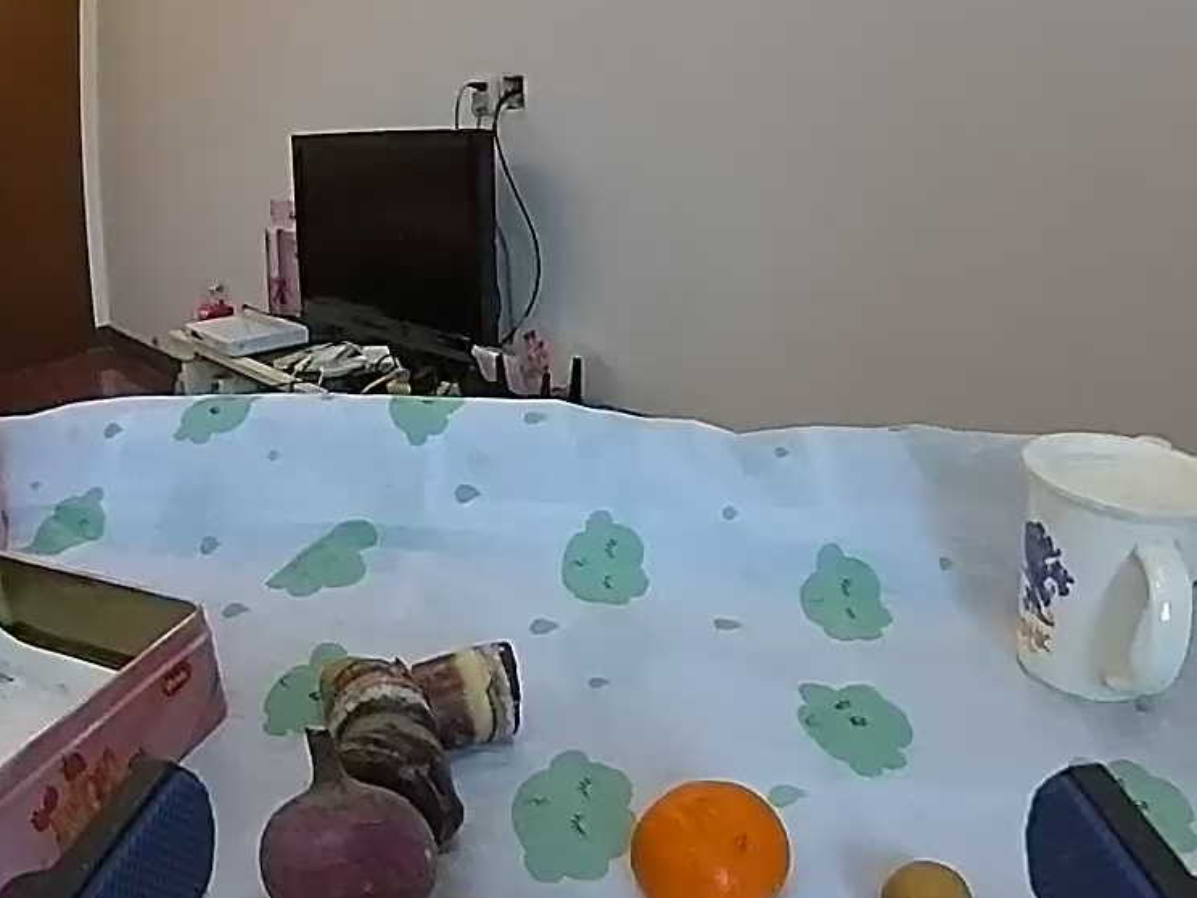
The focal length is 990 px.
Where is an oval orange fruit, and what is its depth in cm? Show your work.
Pixel: (707, 848)
Opposite edges: (629, 853), (789, 853)
Size in pixels = 789 - 629 = 160 px
Actual size ≈ 4.7 cm
Depth = focal length × actual size / size in pixels = 990 × 4.7 / 160 = 29.1 cm
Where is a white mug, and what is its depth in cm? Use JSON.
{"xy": [1118, 514], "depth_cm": 35.6}
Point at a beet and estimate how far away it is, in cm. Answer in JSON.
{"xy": [341, 855], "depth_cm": 24.9}
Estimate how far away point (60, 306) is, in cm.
395.9
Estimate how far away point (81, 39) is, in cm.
366.4
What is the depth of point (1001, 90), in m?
1.247
